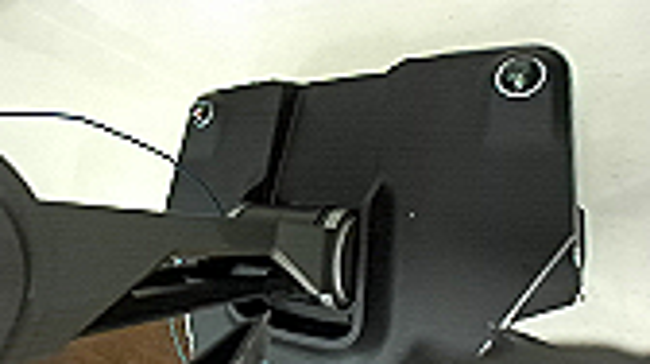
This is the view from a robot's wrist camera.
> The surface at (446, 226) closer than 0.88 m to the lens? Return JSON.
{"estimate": true}
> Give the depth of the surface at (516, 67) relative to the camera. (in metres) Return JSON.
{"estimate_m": 0.429}
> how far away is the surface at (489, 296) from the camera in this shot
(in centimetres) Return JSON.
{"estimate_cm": 39.5}
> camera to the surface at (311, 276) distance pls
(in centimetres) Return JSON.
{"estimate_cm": 38.3}
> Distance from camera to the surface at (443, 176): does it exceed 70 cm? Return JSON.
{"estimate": false}
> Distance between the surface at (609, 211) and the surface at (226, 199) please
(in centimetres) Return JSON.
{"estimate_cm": 58.0}
